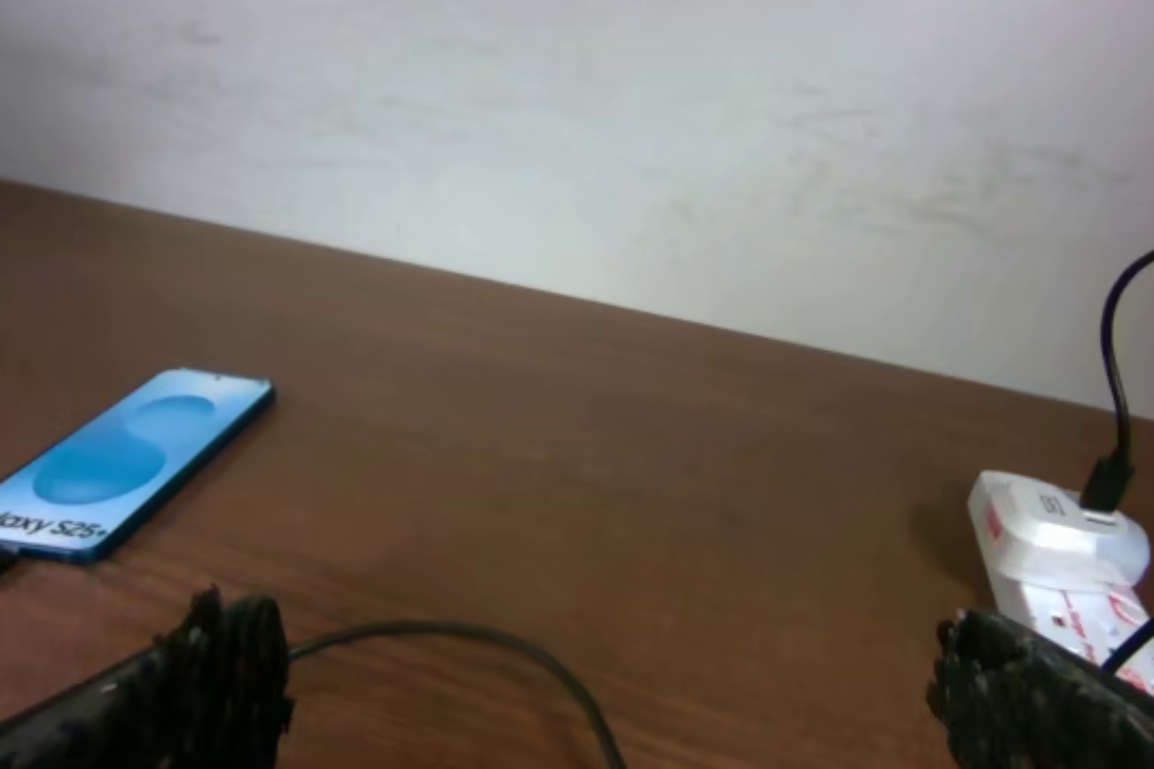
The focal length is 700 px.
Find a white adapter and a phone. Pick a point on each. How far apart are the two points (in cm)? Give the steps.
White adapter: pixel (1065, 554), depth ≈ 32.7 cm
Phone: pixel (63, 511), depth ≈ 32.1 cm
Gap in the image plane ≈ 47.2 cm
Depth gap = 32.7 − 32.1 = 0.6 cm
Distance = √(gap in the image plane² + depth gap²) = √(47.2² + 0.6²) = 47.2 cm
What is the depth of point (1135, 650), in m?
0.286
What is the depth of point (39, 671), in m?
0.262
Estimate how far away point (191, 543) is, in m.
0.326
